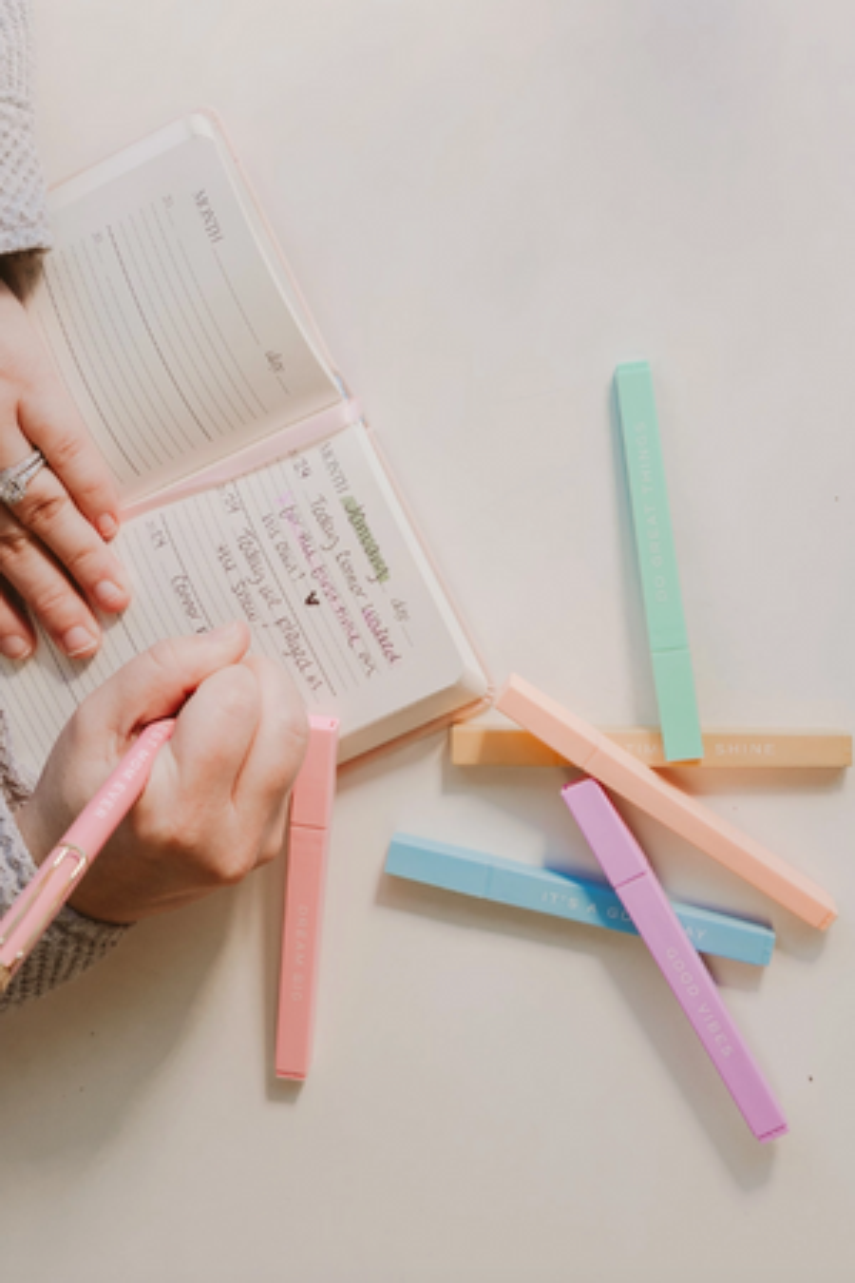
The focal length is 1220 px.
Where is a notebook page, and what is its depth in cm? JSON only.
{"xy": [172, 315], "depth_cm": 39.8}
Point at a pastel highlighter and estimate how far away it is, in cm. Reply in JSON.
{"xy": [674, 956], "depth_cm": 40.8}
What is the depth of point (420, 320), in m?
0.415
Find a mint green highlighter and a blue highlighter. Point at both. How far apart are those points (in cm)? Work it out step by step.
Mint green highlighter: pixel (659, 565), depth ~ 40.7 cm
Blue highlighter: pixel (565, 896), depth ~ 41.6 cm
Difference in the image plane ~ 11.6 cm
Depth difference = 41.6 - 40.7 = 0.9 cm
Total distance = sqrt(difference in the image plane**2 + depth difference**2) = sqrt(11.6**2 + 0.9**2) = 11.6 cm
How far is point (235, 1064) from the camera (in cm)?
43.6
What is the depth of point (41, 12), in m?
0.426
